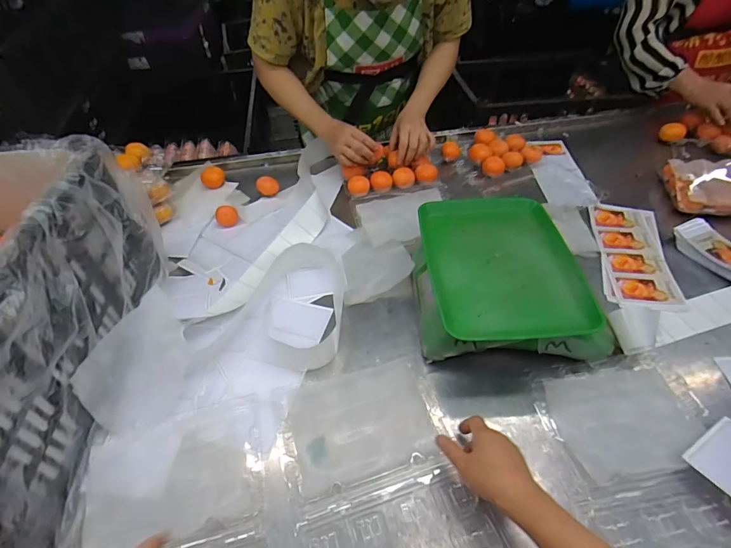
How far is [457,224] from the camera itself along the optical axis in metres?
0.71

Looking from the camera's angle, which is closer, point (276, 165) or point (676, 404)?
point (676, 404)

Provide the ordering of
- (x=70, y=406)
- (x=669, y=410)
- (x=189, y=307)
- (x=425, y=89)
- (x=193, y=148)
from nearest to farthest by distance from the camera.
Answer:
(x=70, y=406) → (x=669, y=410) → (x=189, y=307) → (x=425, y=89) → (x=193, y=148)

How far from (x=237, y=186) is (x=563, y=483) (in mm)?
894

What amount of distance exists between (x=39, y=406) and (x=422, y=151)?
0.82 metres

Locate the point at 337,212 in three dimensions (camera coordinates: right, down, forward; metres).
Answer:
(-0.061, -0.137, 0.910)

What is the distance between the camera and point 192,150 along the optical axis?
1267 mm

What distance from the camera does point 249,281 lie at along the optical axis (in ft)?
2.57

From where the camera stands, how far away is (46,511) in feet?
1.56

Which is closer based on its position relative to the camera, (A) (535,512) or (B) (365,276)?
(A) (535,512)

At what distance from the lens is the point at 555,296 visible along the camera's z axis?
59.4cm

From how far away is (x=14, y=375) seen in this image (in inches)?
17.06

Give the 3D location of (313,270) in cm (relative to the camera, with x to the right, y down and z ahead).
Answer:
(-9.9, -0.7, 77.6)

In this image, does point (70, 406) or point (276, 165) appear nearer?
point (70, 406)

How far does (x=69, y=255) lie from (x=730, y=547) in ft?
2.99

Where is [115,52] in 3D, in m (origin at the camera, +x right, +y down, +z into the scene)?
(-0.880, -0.778, 1.445)

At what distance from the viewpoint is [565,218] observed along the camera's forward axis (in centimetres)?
88.6

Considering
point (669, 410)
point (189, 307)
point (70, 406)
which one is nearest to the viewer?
point (70, 406)

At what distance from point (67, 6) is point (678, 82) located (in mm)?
1797

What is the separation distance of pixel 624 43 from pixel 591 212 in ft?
1.84

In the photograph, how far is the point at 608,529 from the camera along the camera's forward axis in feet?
1.59

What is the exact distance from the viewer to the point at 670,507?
0.49 meters

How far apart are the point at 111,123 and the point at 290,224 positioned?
30.93 inches
